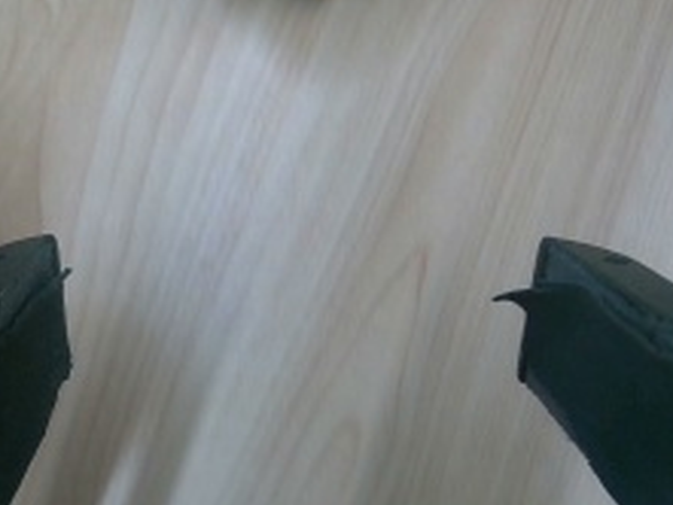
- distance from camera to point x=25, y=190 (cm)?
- 21 cm
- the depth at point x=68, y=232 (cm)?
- 20 cm
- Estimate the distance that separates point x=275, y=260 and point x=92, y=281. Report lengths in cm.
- 6 cm
